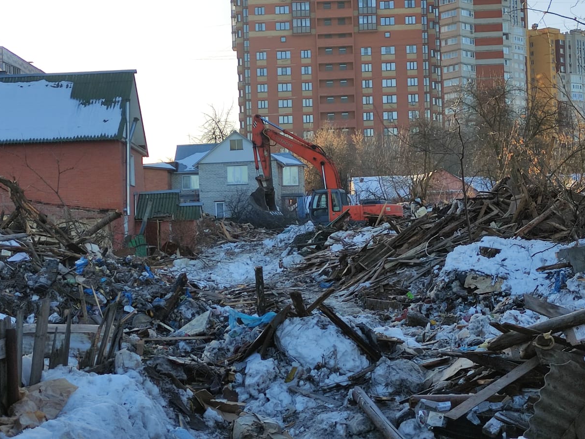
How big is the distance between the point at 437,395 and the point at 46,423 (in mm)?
3903

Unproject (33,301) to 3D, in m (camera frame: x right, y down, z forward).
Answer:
(-4.65, 1.47, 11.43)

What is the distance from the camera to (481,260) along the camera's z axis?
41.4 feet

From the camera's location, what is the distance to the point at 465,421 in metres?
6.28

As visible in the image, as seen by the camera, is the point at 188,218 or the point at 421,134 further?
the point at 421,134

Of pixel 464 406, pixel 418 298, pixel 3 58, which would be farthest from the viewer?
pixel 3 58

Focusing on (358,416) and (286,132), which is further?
(286,132)

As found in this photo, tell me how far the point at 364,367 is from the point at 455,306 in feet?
13.0

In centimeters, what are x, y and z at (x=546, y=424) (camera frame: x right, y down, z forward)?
(202, 163, 526)

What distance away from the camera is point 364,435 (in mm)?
6910

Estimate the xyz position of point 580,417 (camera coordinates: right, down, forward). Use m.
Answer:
(2.23, 1.54, 5.13)

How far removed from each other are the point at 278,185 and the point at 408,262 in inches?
1580

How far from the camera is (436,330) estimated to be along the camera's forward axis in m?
10.6

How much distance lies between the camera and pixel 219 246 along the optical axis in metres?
27.0

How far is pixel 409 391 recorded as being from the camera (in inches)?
308

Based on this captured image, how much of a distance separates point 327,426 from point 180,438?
1.71m

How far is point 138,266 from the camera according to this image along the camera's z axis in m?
14.8

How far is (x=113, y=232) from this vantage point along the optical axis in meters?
24.0

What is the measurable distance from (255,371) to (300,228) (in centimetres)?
1814

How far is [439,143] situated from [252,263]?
1814 cm

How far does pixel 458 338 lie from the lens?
9.72 m

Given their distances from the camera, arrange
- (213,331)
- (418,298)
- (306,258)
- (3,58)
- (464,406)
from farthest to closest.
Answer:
(3,58) > (306,258) > (418,298) > (213,331) > (464,406)

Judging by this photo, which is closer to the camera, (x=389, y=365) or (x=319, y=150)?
(x=389, y=365)
